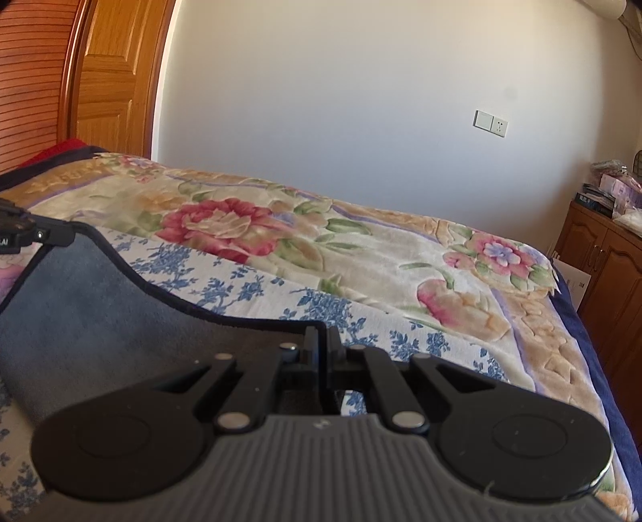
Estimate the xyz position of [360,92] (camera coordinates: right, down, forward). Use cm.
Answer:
(17.8, -81.4, 124.7)

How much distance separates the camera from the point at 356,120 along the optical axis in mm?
1308

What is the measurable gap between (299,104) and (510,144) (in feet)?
3.491

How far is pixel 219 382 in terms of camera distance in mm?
73

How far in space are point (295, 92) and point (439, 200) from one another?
2.945 ft

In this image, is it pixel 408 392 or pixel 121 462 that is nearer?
pixel 121 462

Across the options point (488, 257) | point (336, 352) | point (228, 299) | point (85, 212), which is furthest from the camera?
point (488, 257)

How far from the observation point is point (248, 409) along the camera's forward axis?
5.8 centimetres

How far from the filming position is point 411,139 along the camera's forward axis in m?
1.278

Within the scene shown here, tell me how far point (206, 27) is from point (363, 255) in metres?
1.713

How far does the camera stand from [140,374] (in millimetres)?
156

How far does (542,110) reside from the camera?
1.009 m

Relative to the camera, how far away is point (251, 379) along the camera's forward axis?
73mm

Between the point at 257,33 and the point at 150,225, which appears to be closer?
the point at 150,225

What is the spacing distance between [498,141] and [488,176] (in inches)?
7.21

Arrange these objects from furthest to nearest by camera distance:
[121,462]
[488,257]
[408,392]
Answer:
1. [488,257]
2. [408,392]
3. [121,462]

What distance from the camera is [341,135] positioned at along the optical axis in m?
1.357

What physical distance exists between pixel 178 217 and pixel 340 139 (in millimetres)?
1043

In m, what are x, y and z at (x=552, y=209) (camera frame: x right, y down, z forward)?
(1.185, -0.282, 1.182)

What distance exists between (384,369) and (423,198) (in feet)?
4.659

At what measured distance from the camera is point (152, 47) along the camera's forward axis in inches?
47.24

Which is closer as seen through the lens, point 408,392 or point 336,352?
point 408,392

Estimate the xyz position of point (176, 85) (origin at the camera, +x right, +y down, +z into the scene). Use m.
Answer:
(-0.903, -1.094, 1.426)
